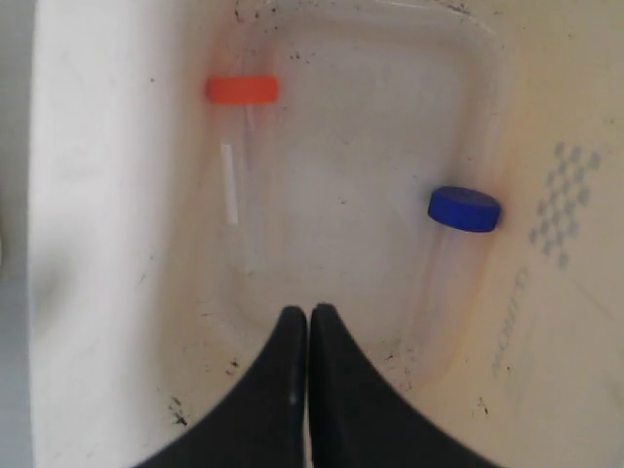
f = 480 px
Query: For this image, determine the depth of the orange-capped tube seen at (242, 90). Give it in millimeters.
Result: It's about 233 millimeters away.
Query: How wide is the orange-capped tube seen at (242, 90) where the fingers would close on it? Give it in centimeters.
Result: About 1.4 centimeters, judging by the image.
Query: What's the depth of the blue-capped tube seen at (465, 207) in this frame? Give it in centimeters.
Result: Roughly 23.5 centimeters from the viewpoint.
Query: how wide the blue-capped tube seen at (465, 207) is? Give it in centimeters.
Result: Best guess: 3.2 centimeters.
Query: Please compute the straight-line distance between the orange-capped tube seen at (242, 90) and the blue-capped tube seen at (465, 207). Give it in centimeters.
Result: That's roughly 12.2 centimeters.
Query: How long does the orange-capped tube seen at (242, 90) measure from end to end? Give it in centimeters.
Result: About 3.7 centimeters.
